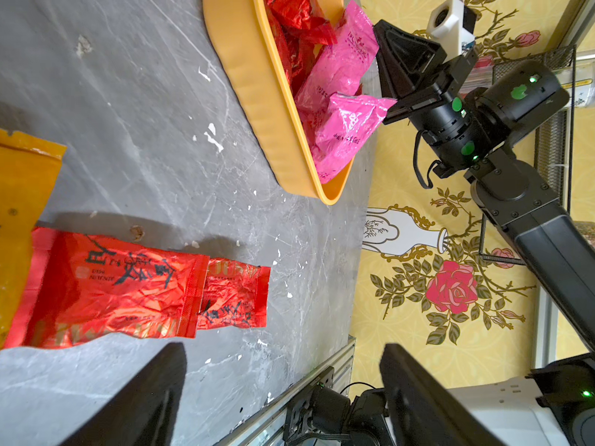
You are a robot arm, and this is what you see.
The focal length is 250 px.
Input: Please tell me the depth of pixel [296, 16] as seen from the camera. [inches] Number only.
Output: 8.2
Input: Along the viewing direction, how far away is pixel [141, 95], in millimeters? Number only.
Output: 156
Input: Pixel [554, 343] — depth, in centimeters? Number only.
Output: 57.3
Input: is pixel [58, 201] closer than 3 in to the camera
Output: nope
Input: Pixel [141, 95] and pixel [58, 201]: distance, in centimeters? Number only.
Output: 7.9
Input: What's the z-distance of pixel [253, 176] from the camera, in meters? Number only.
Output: 0.268
